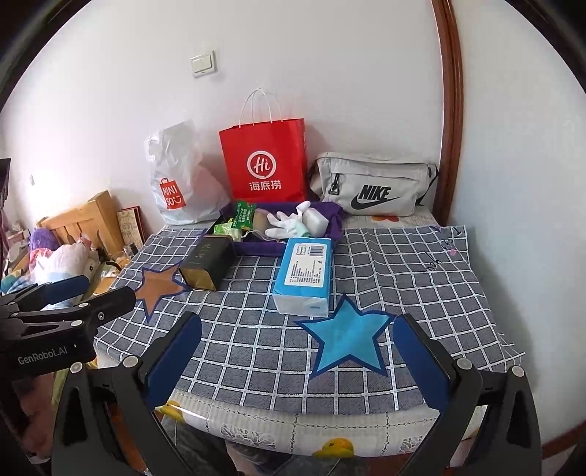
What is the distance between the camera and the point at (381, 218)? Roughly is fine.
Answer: 62 cm
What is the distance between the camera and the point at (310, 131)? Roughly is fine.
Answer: 65 cm
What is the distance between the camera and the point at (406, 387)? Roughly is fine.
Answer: 25 cm
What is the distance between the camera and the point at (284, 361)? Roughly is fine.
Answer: 31 cm
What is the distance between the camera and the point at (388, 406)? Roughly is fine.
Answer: 23 cm
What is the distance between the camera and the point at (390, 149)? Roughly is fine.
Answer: 65 cm
